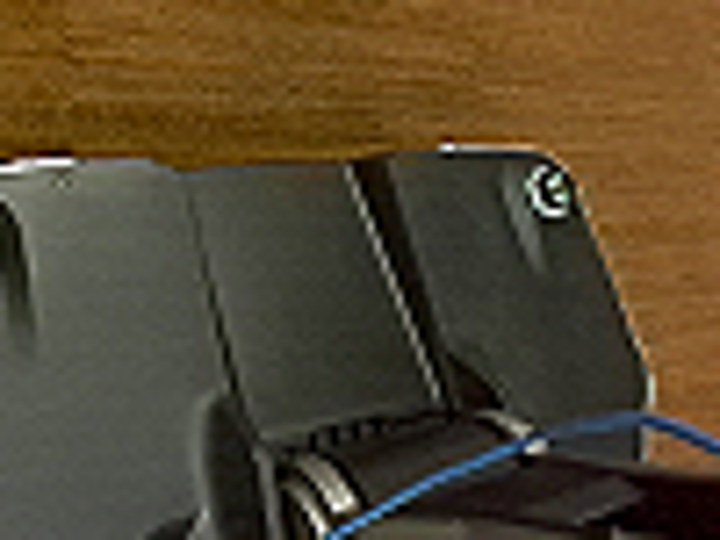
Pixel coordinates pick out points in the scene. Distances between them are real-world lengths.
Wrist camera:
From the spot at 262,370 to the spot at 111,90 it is 16.8in.
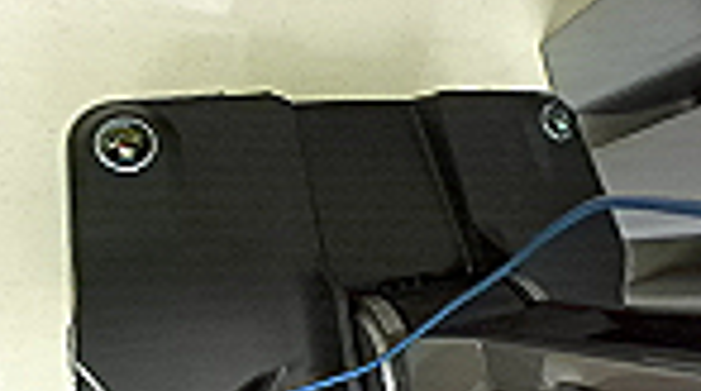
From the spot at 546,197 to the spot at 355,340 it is 13.1in.
